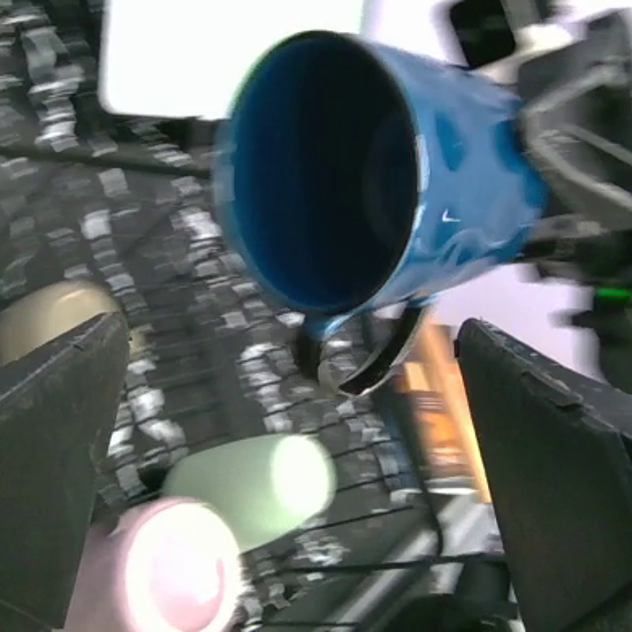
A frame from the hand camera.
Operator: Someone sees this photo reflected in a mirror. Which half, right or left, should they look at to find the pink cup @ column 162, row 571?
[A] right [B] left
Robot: A
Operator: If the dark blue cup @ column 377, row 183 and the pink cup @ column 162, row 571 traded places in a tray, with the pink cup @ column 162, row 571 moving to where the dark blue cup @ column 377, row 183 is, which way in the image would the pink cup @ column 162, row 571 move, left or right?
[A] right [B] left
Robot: A
